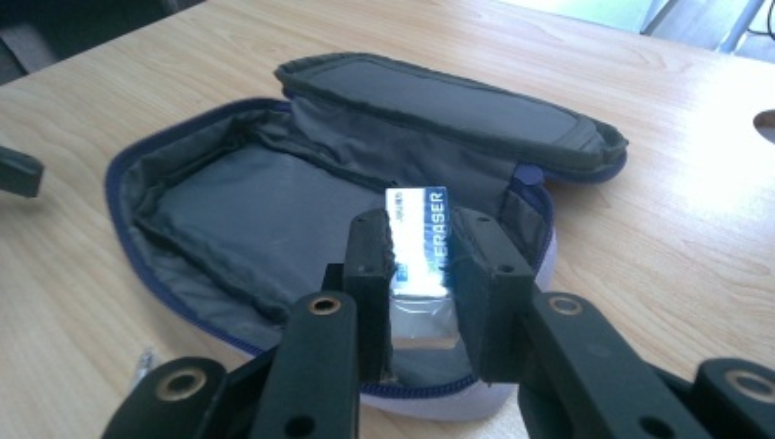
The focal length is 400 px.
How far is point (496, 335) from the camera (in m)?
0.07
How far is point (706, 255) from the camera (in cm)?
19.8
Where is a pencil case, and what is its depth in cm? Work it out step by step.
Position in the image: (240, 189)
Edge pixels: (121, 243), (614, 129)
Size in pixels = √((614 − 121)² + (243 − 129)²) = 506 px
True size ≈ 27.1 cm
Depth = focal length × true size / size in pixels = 400 × 27.1 / 506 = 21.4 cm
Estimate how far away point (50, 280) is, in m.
0.21
